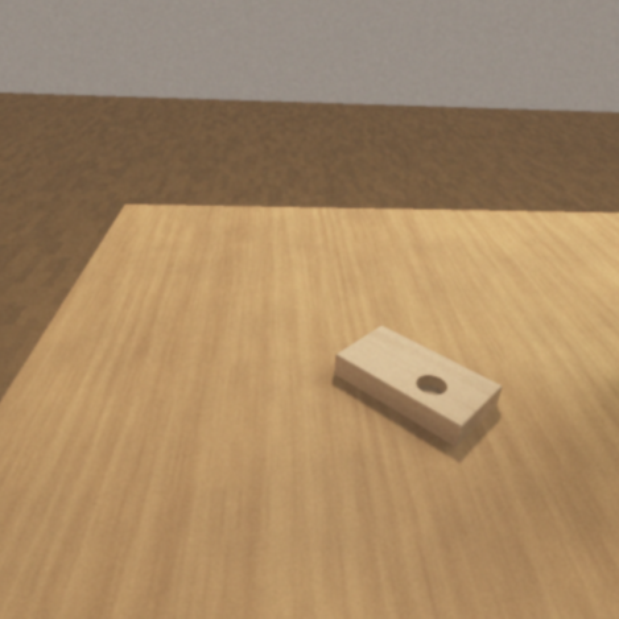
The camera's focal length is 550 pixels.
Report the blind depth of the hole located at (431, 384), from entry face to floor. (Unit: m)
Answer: 0.006
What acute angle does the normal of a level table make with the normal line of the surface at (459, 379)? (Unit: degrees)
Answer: 0
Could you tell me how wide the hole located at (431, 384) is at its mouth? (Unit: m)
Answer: 0.014
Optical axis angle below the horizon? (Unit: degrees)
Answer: 32
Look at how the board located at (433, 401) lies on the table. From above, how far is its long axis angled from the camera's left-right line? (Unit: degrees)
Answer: 43
